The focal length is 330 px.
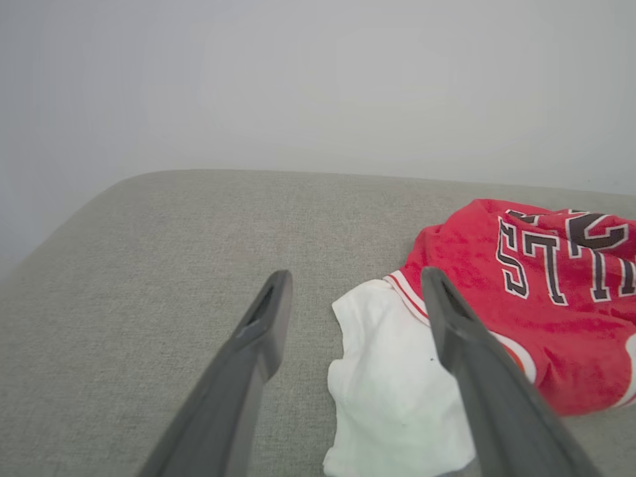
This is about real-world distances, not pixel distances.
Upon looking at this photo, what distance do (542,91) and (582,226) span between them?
0.419m

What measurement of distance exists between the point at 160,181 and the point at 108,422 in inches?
12.54

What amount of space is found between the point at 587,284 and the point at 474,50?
0.427 meters

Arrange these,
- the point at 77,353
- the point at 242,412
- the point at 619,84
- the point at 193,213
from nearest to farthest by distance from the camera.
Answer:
1. the point at 242,412
2. the point at 77,353
3. the point at 193,213
4. the point at 619,84

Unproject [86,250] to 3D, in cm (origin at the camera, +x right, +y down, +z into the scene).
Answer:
(-21.8, 1.2, 32.9)

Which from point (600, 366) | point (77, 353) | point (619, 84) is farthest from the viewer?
point (619, 84)

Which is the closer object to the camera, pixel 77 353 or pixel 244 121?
pixel 77 353

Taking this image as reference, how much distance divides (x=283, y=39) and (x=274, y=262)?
0.374m

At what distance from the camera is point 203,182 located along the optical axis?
43.8cm

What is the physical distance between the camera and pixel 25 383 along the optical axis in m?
0.219

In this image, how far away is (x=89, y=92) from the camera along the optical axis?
0.550 meters

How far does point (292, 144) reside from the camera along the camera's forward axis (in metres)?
0.583

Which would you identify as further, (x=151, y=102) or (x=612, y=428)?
(x=151, y=102)

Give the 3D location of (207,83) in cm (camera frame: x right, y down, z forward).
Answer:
(-17.5, -24.7, 53.0)

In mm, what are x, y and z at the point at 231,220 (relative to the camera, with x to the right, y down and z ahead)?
(-89, -18, 352)

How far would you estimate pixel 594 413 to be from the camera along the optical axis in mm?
184

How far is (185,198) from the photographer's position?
40.1 cm

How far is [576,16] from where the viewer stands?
448 millimetres

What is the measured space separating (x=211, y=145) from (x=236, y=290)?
15.73 inches

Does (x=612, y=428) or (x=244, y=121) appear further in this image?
(x=244, y=121)

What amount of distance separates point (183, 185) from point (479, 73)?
489mm

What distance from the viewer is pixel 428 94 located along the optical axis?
0.526 m

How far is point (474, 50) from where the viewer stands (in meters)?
0.484
